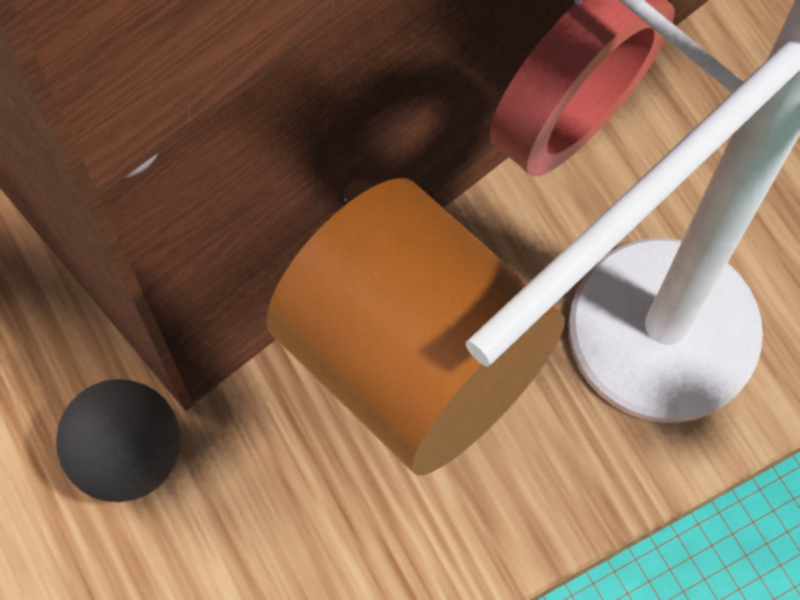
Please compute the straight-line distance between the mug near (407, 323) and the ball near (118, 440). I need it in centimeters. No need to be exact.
About 30cm.
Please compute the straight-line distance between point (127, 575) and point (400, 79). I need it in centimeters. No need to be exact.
About 34cm.
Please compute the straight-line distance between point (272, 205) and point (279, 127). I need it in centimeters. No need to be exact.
About 5cm.
